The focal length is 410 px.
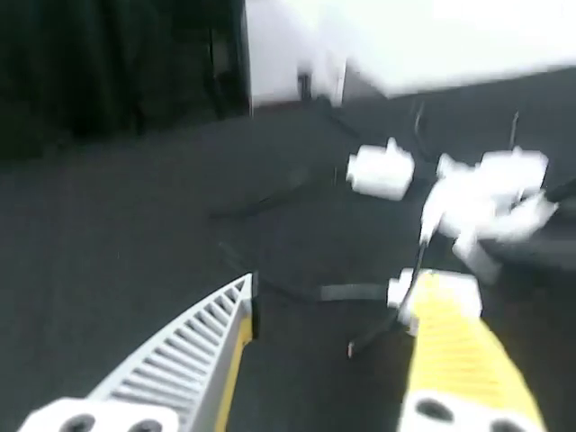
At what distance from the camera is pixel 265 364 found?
0.251 m

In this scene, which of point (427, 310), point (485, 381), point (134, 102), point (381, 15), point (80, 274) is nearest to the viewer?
point (485, 381)

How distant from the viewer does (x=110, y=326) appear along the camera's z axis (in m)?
0.271

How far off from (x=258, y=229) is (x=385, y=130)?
19.0 cm

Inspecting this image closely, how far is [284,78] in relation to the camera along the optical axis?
152.2cm

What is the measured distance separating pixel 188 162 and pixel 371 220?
0.590ft

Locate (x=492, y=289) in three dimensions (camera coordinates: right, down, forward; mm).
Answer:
(151, 54, 289)

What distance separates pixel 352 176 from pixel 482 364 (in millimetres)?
290

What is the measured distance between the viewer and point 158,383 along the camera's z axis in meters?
0.084

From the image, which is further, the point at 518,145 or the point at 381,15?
the point at 381,15

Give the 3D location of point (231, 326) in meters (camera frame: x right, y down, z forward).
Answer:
(-0.012, 0.029, 0.103)

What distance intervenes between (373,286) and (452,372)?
8.21 inches

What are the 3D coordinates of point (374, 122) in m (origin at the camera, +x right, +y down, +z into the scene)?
(0.103, -0.095, 0.438)

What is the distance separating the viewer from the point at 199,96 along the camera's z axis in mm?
522

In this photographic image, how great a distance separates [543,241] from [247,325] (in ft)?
0.429

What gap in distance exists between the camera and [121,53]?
1.499ft

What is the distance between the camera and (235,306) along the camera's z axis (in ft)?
0.359

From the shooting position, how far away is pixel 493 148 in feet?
1.329

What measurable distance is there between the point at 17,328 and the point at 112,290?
0.062 metres

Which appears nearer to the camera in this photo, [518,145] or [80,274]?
[80,274]

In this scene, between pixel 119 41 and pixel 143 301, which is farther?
pixel 119 41

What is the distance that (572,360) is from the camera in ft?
0.829

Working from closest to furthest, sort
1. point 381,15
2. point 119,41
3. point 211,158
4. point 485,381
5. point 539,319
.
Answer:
point 485,381 → point 539,319 → point 211,158 → point 119,41 → point 381,15
